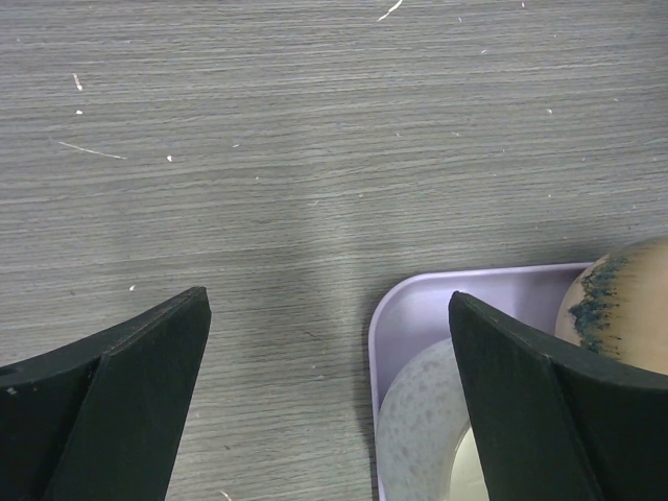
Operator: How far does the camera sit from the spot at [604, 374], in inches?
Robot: 2.9 inches
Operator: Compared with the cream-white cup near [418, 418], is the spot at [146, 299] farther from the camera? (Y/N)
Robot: Y
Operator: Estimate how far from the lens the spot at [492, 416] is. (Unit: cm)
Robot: 10.9 centimeters
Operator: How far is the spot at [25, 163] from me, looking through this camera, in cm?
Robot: 21.6 centimeters
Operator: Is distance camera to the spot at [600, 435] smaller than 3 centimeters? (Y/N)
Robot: N
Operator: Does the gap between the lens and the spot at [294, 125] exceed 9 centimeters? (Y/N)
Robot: Y
